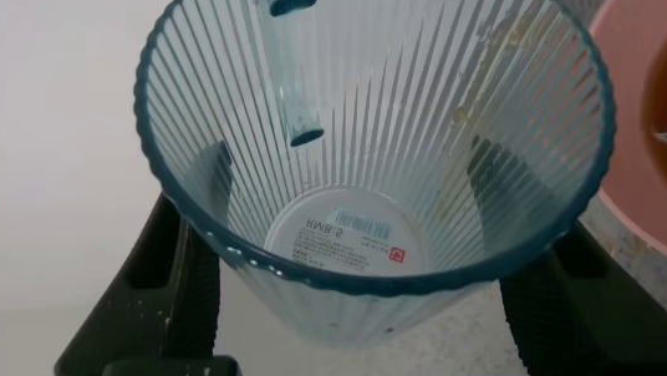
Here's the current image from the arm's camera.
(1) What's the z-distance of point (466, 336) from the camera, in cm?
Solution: Approximately 32.2 cm.
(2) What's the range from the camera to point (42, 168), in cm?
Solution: About 40.5 cm from the camera.
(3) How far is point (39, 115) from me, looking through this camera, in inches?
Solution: Roughly 13.9 in.
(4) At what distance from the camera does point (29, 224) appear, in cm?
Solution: Somewhere near 46.5 cm.
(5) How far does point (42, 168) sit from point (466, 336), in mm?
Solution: 439 mm
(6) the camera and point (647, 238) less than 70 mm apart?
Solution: No
